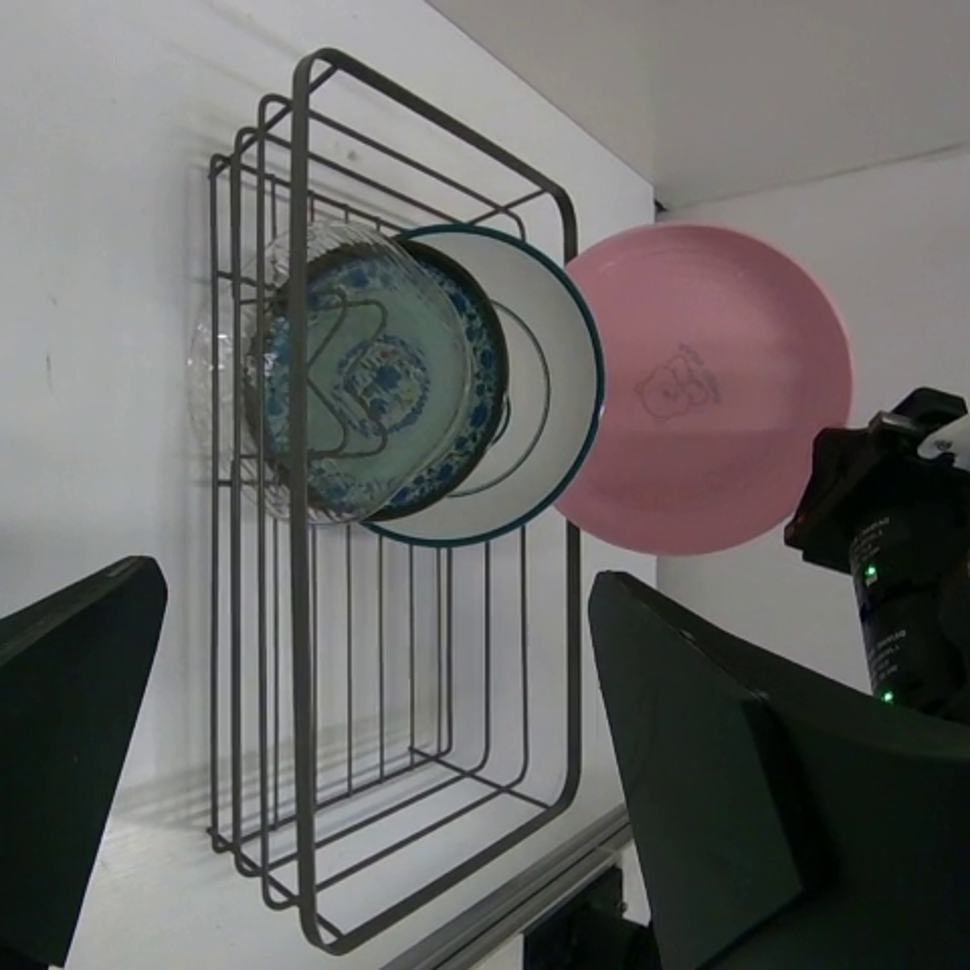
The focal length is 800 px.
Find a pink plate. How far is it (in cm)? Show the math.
Position in the image: (724, 342)
Edge pixels: (699, 552), (715, 227)
Size in the image = sqrt((715 - 699)^2 + (552 - 227)^2) = 325 px
Actual size ≈ 19.2 cm
Distance = focal length * actual size / size in the image = 800 * 19.2 / 325 = 47.3 cm
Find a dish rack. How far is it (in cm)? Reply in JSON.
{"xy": [397, 682], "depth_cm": 55.3}
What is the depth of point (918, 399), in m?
0.343
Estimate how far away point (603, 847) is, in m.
0.806
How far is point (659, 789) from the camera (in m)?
0.109
